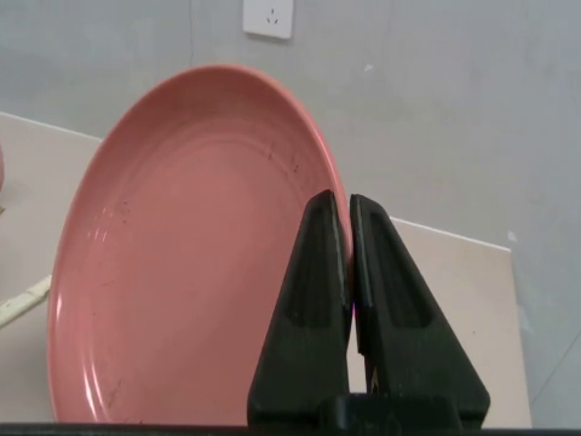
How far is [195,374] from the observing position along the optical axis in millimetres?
173

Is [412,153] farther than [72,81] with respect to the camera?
No

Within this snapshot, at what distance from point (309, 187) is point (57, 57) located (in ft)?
3.024

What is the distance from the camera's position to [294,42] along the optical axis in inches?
25.66

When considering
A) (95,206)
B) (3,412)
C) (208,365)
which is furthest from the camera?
(3,412)

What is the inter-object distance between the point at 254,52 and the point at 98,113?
41.5 cm

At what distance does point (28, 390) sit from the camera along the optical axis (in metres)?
0.408

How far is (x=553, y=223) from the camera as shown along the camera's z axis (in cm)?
63.0

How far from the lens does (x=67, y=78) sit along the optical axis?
87.5 cm

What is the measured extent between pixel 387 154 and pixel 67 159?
655 mm

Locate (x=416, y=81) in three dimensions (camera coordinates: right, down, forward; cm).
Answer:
(19.7, -21.2, 60.7)

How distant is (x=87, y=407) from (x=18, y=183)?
2.391 ft

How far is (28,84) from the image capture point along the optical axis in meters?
0.928

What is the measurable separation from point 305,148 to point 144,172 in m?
0.103

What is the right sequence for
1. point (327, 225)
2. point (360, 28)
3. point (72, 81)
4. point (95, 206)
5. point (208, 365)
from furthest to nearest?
1. point (72, 81)
2. point (360, 28)
3. point (95, 206)
4. point (208, 365)
5. point (327, 225)

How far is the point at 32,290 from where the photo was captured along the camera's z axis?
0.512 metres

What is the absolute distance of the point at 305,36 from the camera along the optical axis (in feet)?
2.098

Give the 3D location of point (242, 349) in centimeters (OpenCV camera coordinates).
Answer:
(-1.9, 5.3, 16.2)

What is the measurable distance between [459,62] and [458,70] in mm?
12

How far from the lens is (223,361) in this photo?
167mm

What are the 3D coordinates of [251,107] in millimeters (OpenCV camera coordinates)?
(-17, -48, 174)

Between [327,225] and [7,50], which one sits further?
[7,50]

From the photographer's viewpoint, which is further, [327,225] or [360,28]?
[360,28]
